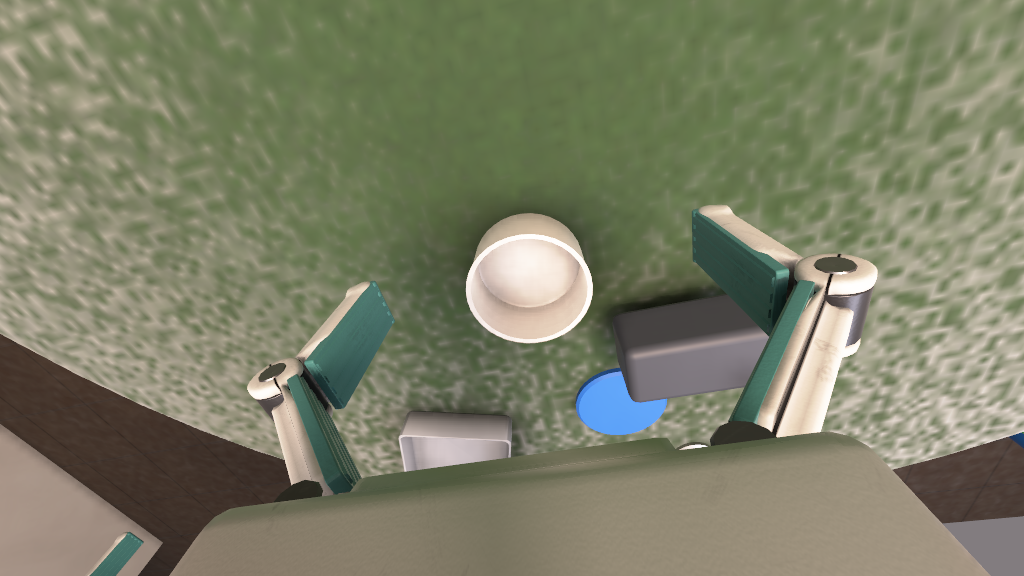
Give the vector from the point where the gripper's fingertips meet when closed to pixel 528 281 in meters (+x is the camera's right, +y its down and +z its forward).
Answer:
(0.008, 0.002, 0.184)

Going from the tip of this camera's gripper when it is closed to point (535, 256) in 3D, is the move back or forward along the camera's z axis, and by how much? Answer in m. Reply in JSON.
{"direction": "forward", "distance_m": 0.170}

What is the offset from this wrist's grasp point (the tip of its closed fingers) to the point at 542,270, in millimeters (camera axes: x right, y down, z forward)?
(21, -8, 177)

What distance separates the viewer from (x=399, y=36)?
26.3 cm

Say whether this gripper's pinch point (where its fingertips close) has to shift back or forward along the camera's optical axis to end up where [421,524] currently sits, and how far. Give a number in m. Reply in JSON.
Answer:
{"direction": "back", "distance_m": 0.123}

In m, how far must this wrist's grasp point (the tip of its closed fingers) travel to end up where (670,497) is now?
0.13

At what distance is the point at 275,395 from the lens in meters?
0.12

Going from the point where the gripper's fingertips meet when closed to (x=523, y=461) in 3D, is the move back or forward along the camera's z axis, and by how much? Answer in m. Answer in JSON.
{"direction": "back", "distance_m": 0.112}

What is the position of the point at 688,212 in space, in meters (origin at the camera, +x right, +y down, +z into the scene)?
(0.152, -0.065, 0.320)

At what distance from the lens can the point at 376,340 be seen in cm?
16.7

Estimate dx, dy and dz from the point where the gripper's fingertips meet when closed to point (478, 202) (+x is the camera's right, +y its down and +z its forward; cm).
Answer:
(-3.7, -6.6, 14.9)

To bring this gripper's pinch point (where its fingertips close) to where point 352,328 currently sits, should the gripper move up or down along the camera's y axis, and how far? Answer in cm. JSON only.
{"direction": "down", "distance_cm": 2.5}

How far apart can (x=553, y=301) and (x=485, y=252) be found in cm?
10.9

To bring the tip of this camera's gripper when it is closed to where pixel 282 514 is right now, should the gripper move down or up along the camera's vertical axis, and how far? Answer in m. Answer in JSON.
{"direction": "down", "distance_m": 0.043}

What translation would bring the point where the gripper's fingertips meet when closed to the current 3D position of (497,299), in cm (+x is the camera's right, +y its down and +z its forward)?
(-2.2, 2.0, 19.1)

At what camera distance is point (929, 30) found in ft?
0.82

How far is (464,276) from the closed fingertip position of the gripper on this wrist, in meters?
0.19

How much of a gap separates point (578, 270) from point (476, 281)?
0.10m

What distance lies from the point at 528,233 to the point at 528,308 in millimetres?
107

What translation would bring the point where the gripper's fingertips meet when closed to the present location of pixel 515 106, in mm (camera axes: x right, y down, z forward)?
(-5, -130, 111)
